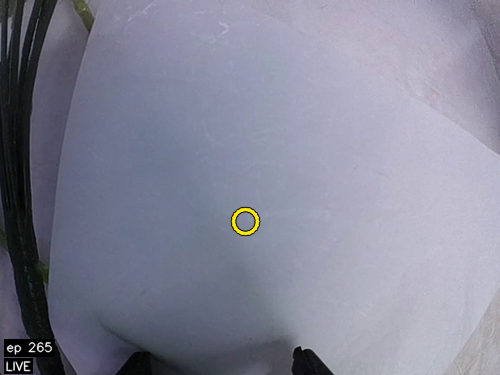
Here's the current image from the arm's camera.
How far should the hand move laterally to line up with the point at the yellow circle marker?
Right: 0.8 centimeters

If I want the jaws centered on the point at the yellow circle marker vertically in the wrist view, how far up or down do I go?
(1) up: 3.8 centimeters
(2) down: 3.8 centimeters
(1) up: 3.8 centimeters

